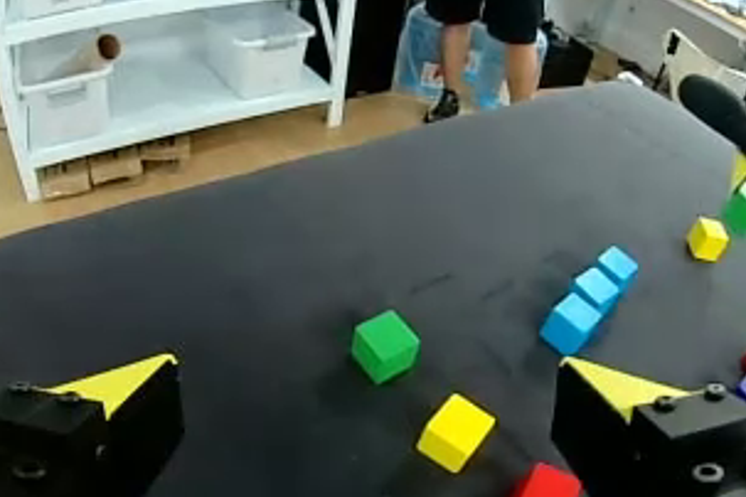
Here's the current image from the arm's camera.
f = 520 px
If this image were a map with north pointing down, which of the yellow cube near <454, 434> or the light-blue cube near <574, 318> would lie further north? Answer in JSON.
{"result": "the yellow cube"}
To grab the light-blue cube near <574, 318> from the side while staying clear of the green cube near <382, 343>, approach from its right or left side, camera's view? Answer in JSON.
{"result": "right"}
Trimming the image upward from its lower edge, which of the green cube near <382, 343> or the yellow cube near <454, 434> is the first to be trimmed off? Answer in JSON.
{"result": "the yellow cube"}
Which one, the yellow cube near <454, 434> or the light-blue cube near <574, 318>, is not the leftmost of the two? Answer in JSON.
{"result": "the light-blue cube"}
